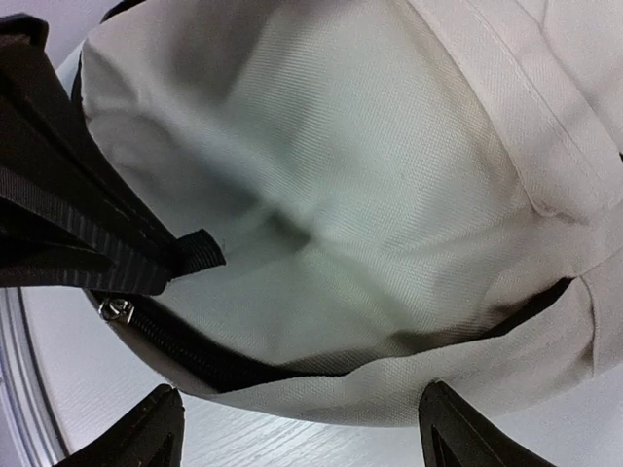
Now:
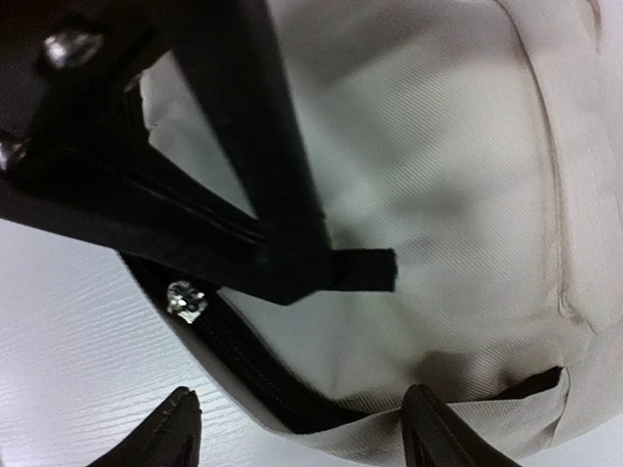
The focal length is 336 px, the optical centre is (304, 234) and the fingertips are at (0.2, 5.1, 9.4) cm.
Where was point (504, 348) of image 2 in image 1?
[478, 274]
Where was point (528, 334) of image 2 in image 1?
[502, 248]
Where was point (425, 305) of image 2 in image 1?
[358, 247]
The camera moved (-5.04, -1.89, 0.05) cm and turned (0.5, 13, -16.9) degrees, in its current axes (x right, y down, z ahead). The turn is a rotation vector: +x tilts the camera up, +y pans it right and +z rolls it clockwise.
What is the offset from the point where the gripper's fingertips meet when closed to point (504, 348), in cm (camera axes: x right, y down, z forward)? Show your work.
Match in image 1: (478, 274)
Lens distortion: too large to triangulate
Depth ≈ 11.3 cm
Right of the camera ≈ 8.0 cm
Down from the camera ≈ 4.6 cm
Offset = (right, down, depth) − fingertips = (8.0, 4.6, 11.3) − (0.2, 5.1, 9.4) = (7.8, -0.5, 1.9) cm
Is that point where the fingertips would close? no
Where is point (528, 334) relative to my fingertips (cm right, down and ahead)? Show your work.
Match in image 1: (502, 248)
Lens distortion: too large to triangulate
Depth ≈ 11.2 cm
Right of the camera ≈ 9.1 cm
Down from the camera ≈ 4.1 cm
Offset = (right, down, depth) − fingertips = (9.1, 4.1, 11.2) − (0.2, 5.1, 9.4) = (8.9, -1.0, 1.8) cm
Is that point where the fingertips would close? no
